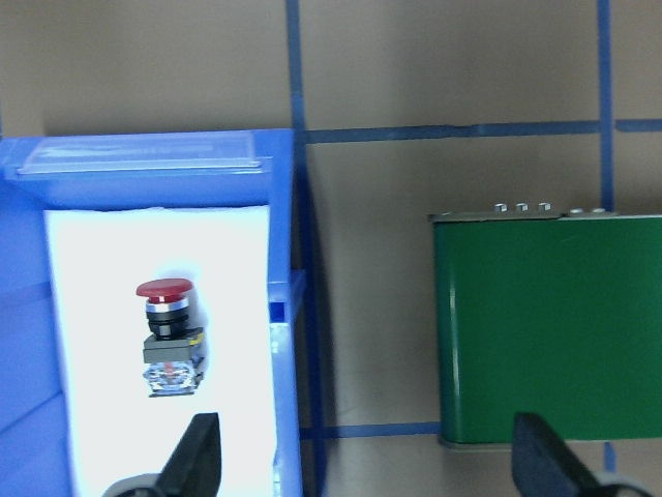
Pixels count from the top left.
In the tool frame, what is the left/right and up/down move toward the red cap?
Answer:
12.5 centimeters to the left / 1.2 centimeters up.
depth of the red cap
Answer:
32.0 centimeters.
